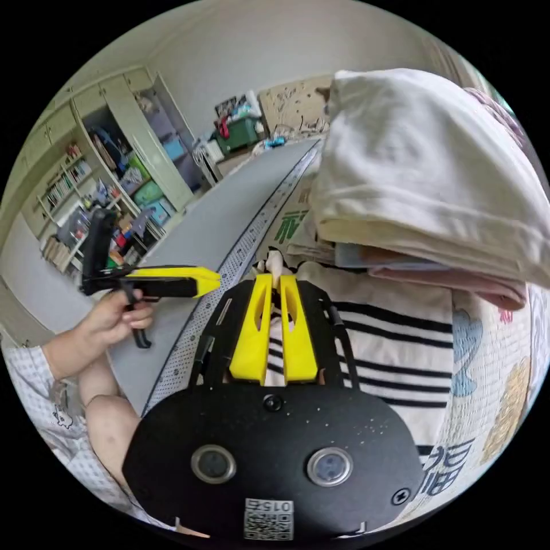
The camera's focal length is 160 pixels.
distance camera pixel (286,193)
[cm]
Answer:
42.5cm
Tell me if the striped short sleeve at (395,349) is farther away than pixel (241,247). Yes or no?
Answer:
No
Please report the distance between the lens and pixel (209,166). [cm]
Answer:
181.1cm
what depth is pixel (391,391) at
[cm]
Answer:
11.2cm
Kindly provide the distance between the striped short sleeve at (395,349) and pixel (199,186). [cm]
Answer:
348.3cm
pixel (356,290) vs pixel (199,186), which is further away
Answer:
Pixel (199,186)
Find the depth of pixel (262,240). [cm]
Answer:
33.2cm
